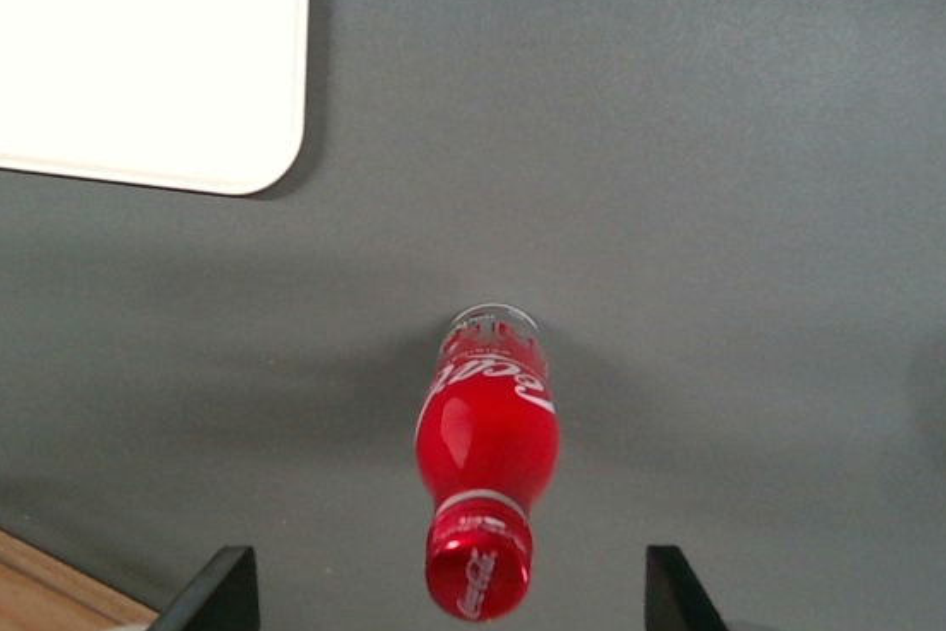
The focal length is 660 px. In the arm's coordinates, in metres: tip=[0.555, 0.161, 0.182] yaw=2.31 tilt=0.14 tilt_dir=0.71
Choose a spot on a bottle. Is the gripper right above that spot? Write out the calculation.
Bottle: pixel (486, 426)
Spot straight below the gripper: (447, 527)
Error right in the image ≈ 0.010 m
Error up in the image ≈ 0.008 m
Image right, in the arm's axes = (cos(yaw), sin(yaw)) = (cos(2.31), sin(2.31)) = (-0.674, 0.739)
Image up, in the arm's axes = (-sin(yaw), cos(yaw)) = (-0.739, -0.674)
Move = error right × image right + error up × image up = 0.010 × (-0.674, 0.739) + 0.008 × (-0.739, -0.674) = (-0.013, 0.002) m
New position = tip + move = (0.555, 0.161) + (-0.013, 0.002) = (0.542, 0.163) m
Distance to move = √((-0.013)² + 0.002²) = 0.013 m
Lined up (within 0.02 m)? 0.013 < 0.02, so yes
